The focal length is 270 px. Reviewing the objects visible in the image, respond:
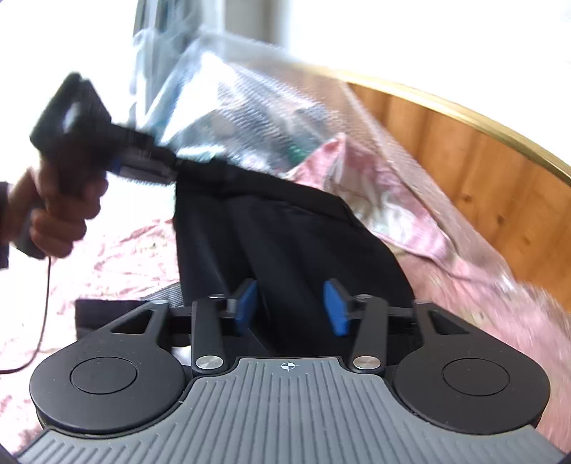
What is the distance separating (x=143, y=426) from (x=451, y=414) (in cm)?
6.3

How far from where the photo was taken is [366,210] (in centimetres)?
36.0

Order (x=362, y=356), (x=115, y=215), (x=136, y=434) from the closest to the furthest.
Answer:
1. (x=136, y=434)
2. (x=362, y=356)
3. (x=115, y=215)

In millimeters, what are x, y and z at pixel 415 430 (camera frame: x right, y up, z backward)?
(24, -37, -37)

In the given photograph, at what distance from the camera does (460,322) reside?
7.3 centimetres

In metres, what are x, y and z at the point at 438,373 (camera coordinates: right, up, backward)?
(0.036, -0.033, -0.052)

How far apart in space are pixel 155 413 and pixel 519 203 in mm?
326

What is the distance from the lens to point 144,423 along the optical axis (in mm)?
38

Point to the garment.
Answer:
(286, 243)

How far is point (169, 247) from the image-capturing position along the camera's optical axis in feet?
1.094

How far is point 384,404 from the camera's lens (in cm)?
4.5

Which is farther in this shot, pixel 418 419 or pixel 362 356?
pixel 362 356

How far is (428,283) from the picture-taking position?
1.009ft

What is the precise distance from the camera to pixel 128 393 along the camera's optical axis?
0.145ft

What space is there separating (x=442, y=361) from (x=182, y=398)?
0.064m

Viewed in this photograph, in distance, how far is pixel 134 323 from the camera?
0.245 ft

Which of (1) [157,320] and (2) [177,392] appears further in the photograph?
(1) [157,320]

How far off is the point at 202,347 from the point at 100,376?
30mm
